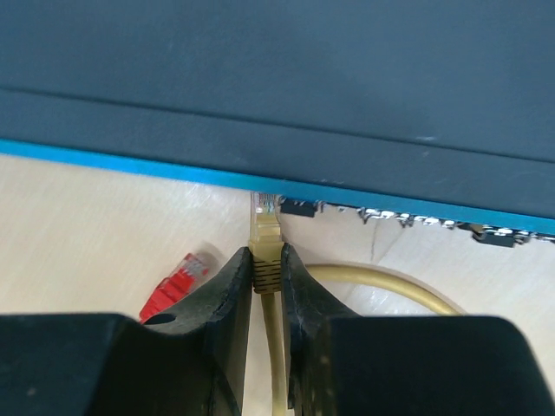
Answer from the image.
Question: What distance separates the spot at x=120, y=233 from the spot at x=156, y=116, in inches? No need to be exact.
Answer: 3in

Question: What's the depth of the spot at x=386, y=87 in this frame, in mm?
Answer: 97mm

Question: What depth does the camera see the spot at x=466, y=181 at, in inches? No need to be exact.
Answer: 4in

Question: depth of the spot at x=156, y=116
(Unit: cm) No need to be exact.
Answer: 10cm

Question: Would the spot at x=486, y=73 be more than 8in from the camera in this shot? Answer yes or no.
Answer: no

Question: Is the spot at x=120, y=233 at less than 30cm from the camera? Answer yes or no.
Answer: yes

